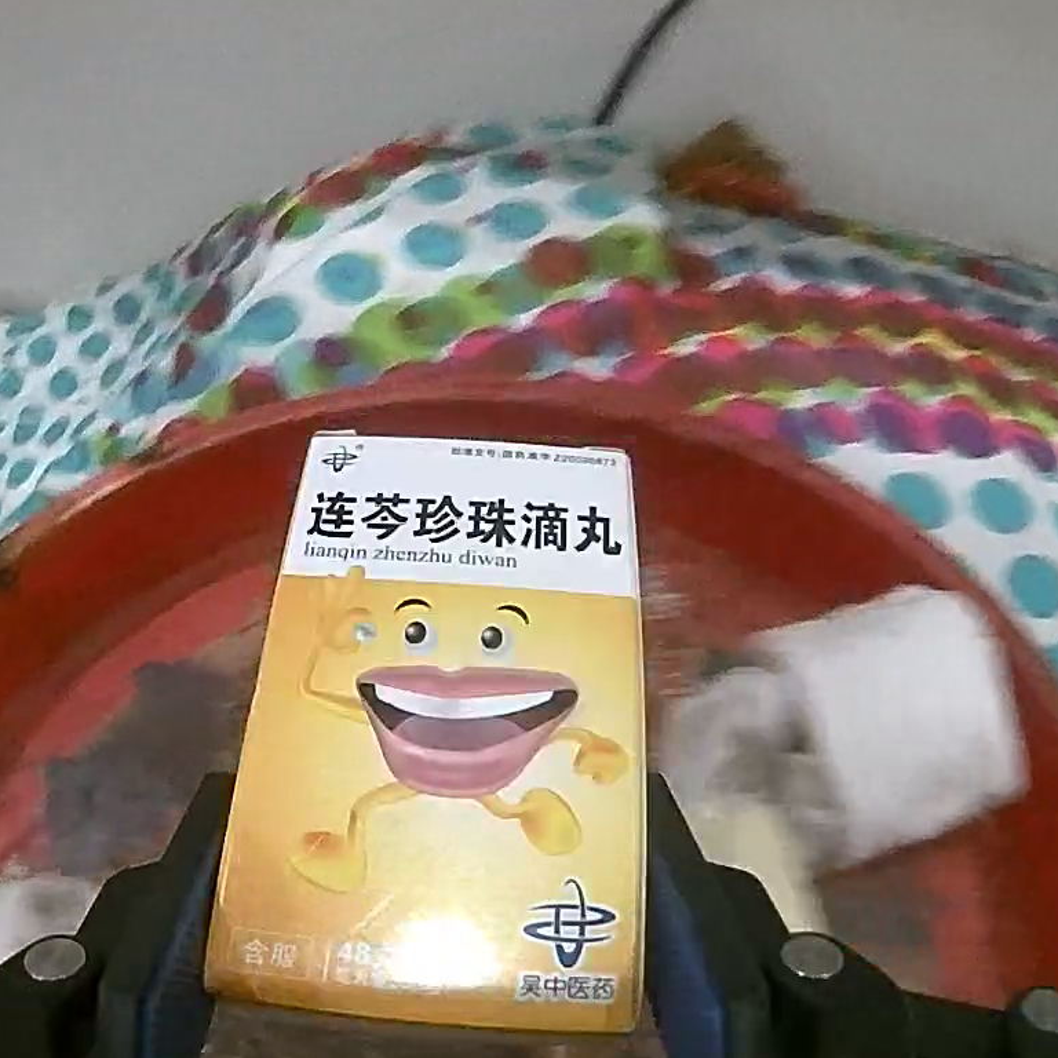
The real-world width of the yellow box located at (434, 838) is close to 0.050 m.
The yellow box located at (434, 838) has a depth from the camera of 0.097 m.
